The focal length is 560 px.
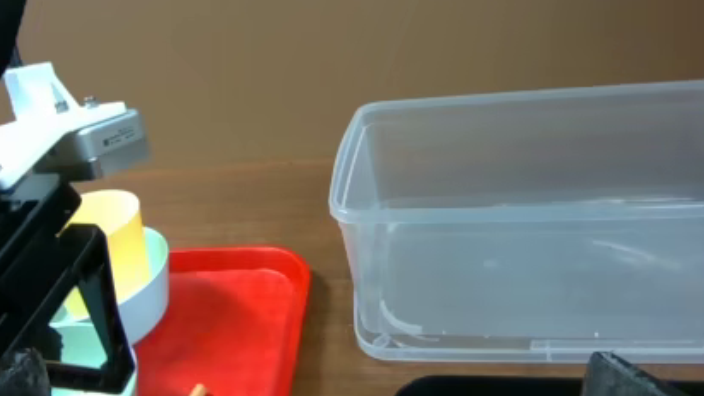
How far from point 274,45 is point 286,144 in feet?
0.373

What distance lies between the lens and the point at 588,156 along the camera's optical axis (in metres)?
0.459

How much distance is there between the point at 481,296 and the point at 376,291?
0.199ft

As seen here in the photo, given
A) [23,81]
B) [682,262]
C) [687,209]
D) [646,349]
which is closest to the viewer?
[23,81]

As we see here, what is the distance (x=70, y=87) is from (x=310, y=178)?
0.979 ft

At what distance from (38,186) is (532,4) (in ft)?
1.597

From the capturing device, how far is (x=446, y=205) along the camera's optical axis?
48.9 centimetres

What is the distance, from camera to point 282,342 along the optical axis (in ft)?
1.204

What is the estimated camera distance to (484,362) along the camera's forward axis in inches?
13.32

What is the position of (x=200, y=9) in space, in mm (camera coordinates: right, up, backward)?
(-158, 196, -558)

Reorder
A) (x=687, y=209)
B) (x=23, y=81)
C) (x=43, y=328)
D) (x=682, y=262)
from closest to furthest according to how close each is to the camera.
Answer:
(x=43, y=328) < (x=23, y=81) < (x=687, y=209) < (x=682, y=262)

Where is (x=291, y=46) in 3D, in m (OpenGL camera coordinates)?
(-0.065, 0.159, -0.573)

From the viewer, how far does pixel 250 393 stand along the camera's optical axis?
1.094ft

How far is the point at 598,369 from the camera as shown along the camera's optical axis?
0.094m

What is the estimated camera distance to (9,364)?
82 mm

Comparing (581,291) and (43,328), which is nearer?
(43,328)

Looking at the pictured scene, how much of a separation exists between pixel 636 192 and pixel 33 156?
17.47 inches

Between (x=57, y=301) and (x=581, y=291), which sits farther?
(x=581, y=291)

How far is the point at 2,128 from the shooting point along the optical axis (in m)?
0.229

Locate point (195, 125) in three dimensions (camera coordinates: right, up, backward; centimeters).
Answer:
(-18.1, 8.4, -62.4)

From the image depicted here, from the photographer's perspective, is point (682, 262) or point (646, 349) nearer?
point (682, 262)

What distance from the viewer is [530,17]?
546mm
